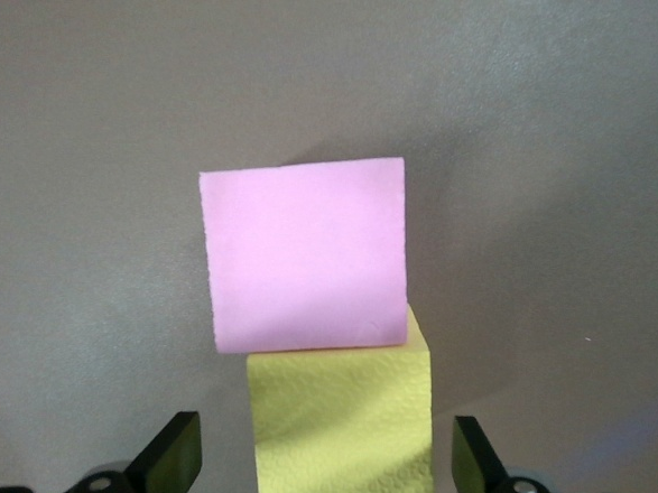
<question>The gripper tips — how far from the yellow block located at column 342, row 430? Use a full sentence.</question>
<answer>The yellow block located at column 342, row 430 lies roughly 1.1 inches from the fingertips.</answer>
